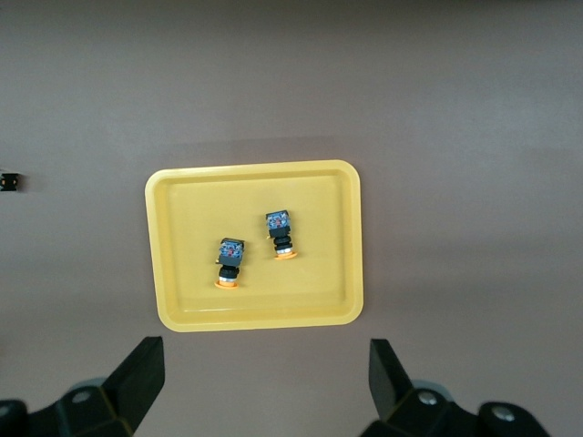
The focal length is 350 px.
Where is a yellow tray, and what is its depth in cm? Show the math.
Pixel: (163, 265)
Opposite edges: (151, 252), (361, 241)
Apparent size = √((361 − 151)² + (252 − 241)²) = 210 px
True size ≈ 33.9 cm
Depth = focal length × true size / apparent size = 350 × 33.9 / 210 = 56.5 cm
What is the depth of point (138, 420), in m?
0.126
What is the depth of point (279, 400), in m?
0.618
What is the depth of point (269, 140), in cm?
56.5
